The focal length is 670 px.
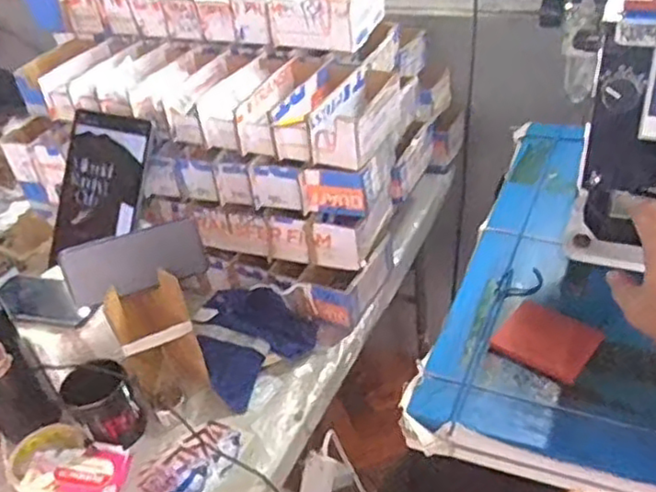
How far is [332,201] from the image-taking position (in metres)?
0.99

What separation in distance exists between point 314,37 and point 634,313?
2.441 ft

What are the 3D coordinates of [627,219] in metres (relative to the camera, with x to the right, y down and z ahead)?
(0.255, -0.023, 0.556)

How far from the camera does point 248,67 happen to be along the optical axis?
110.7 cm

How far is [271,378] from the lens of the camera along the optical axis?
98.7cm

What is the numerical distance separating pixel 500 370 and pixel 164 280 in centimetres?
45.7

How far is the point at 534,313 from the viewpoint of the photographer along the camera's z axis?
2.404 ft

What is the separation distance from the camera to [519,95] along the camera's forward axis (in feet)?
4.38

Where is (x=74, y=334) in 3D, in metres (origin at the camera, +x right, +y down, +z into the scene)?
(-0.359, 0.126, 0.969)

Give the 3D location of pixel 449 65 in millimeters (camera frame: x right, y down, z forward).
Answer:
(257, -380, 1400)

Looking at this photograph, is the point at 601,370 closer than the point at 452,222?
Yes

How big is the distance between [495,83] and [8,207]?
1090 millimetres

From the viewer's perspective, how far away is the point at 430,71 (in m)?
1.42

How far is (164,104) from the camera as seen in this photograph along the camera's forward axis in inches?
41.37

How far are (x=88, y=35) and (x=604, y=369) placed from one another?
107.9 centimetres

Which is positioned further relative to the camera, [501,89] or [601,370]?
[501,89]

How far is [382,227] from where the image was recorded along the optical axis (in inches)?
42.58

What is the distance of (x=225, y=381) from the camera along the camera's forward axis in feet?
3.22

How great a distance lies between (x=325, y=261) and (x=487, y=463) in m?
0.47

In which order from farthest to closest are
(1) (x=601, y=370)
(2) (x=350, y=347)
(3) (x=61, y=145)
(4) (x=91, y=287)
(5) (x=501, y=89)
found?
1. (5) (x=501, y=89)
2. (3) (x=61, y=145)
3. (2) (x=350, y=347)
4. (4) (x=91, y=287)
5. (1) (x=601, y=370)

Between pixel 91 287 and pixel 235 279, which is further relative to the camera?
pixel 235 279

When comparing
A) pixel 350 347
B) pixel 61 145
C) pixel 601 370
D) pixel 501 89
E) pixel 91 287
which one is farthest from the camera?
pixel 501 89

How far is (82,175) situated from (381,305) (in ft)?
1.73
